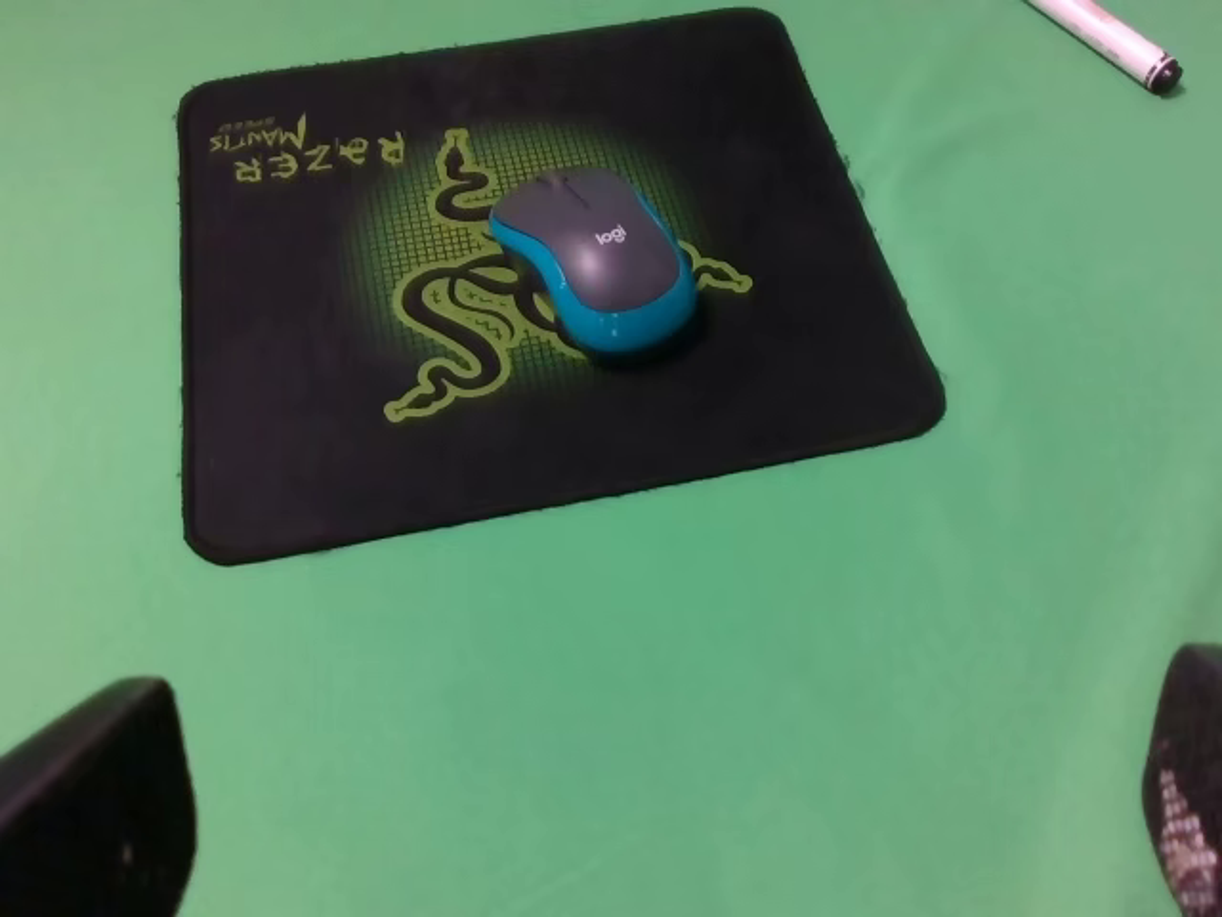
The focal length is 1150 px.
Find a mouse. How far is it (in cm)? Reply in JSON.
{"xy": [613, 266], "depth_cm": 41.7}
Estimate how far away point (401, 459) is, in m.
0.413
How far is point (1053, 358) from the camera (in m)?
0.441
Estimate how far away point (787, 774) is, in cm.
35.5
